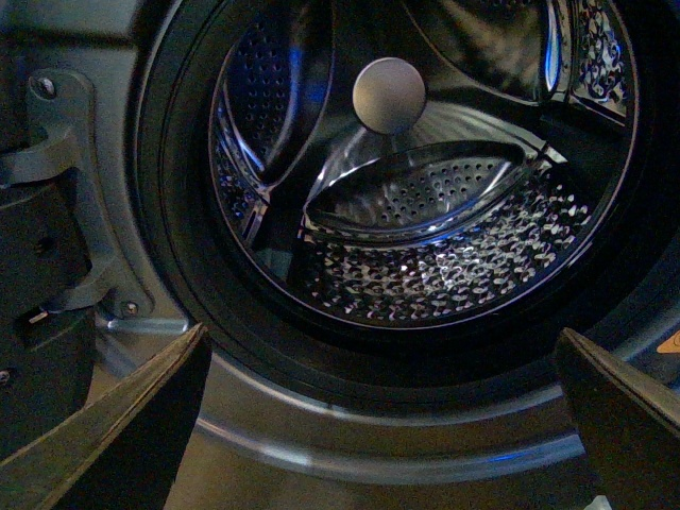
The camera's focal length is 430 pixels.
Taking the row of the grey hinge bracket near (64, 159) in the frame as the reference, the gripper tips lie below it.
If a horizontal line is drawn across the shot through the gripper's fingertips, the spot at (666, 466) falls below it.
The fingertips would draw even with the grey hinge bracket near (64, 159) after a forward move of 14.0 cm.
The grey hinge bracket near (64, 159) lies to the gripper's left.
